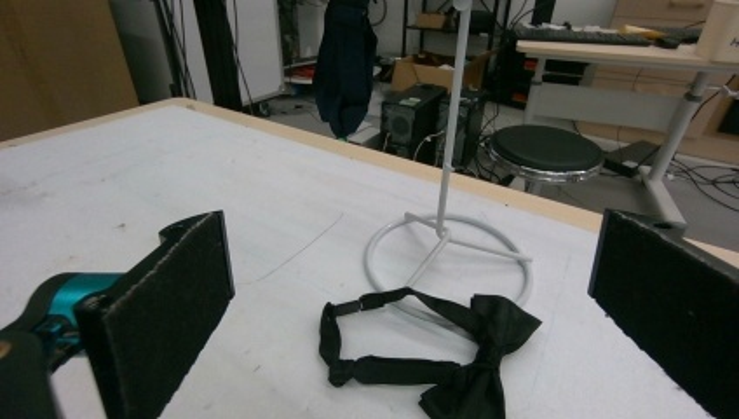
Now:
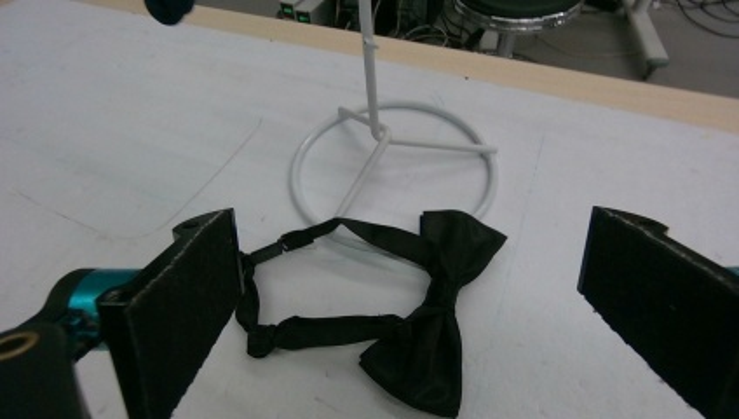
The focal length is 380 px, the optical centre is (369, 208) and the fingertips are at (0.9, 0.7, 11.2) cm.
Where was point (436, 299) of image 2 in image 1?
[485, 358]
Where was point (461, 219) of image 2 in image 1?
[504, 302]
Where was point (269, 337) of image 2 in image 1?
[348, 369]
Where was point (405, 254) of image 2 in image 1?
[459, 322]
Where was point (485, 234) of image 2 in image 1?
[524, 316]
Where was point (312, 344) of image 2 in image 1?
[381, 381]
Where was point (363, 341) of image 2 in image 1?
[424, 384]
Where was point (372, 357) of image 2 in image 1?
[430, 397]
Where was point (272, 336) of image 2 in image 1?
[351, 368]
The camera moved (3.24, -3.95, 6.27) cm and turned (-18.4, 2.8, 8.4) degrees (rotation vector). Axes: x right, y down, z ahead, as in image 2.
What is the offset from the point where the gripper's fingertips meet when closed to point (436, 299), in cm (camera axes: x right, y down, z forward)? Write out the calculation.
Match in image 1: (485, 358)
Lens distortion: small
With the camera's turn undone = (485, 358) rotated by (18.4, -2.8, -8.4) degrees = (469, 213)
Shift in y = 213 - 299 = -86 px
Pixels from centre = 213 - 208 = 5 px
Depth = (focal length * move down - pixels from centre * move ahead) / shift = (380 * (-3.95) - 5 * 6.27) / (-86) = (-1501 - 31.35) / (-86) = -1532.35 / (-86) = 17.8 cm
Right of the camera = (x - centre x) * depth / focal length = (436 - 369) * 17.8 / 380 = 3.1 cm
Down from the camera = (y - centre y) * depth / focal length = (299 - 208) * 17.8 / 380 = 4.3 cm
From the fingertips = (right, down, depth) - fingertips = (3.1, 4.3, 17.8) - (0.9, 0.7, 11.2) = (2.2, 3.6, 6.6) cm
Between the fingers? no
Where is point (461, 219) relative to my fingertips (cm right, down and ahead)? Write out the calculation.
Match in image 1: (504, 302)
Lens distortion: small
With the camera's turn undone = (504, 302) rotated by (18.4, -2.8, -8.4) degrees = (484, 159)
Shift in y = 159 - 219 = -60 px
Pixels from centre = 159 - 208 = -49 px
Depth = (focal length * move down - pixels from centre * move ahead) / shift = (380 * (-3.95) - (-49) * 6.27) / (-60) = (-1501 - (-307.23)) / (-60) = -1193.77 / (-60) = 19.9 cm
Right of the camera = (x - centre x) * depth / focal length = (461 - 369) * 19.9 / 380 = 4.8 cm
Down from the camera = (y - centre y) * depth / focal length = (219 - 208) * 19.9 / 380 = 0.6 cm
From the fingertips = (right, down, depth) - fingertips = (4.8, 0.6, 19.9) - (0.9, 0.7, 11.2) = (3.9, -0.1, 8.7) cm
Between the fingers? no
